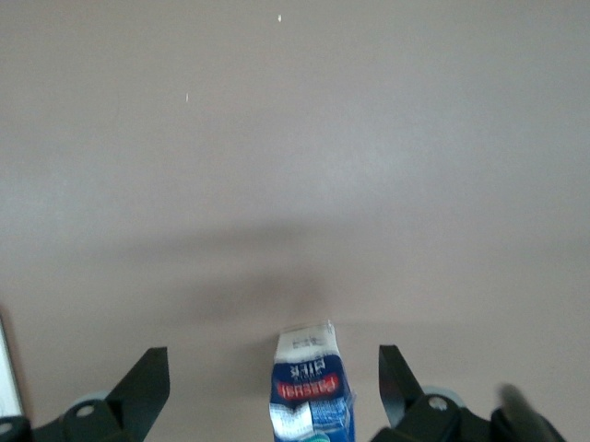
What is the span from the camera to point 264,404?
0.494m

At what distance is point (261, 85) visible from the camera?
1.513 ft

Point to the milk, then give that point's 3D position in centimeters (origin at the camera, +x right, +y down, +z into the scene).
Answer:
[312, 391], at (1.4, 15.0, 31.3)

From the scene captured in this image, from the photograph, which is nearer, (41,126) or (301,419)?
(301,419)

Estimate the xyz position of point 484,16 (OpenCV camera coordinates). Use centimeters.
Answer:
(23.4, -25.9, 44.2)

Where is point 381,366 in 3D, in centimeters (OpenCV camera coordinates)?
(3.5, 5.9, 14.6)

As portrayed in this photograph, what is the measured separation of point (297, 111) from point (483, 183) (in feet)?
0.846

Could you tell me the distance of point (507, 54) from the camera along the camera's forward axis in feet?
1.458

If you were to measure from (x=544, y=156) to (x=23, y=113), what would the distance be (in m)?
0.690

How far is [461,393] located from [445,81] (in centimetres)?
41.5

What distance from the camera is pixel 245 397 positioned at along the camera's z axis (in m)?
0.495

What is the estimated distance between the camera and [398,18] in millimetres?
447

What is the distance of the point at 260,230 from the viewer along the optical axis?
476 millimetres

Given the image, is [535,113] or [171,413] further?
[171,413]

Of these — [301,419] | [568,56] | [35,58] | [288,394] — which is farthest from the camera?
[35,58]

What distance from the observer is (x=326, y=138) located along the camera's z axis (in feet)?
1.518

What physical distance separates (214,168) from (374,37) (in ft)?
0.871

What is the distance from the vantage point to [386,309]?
477 mm
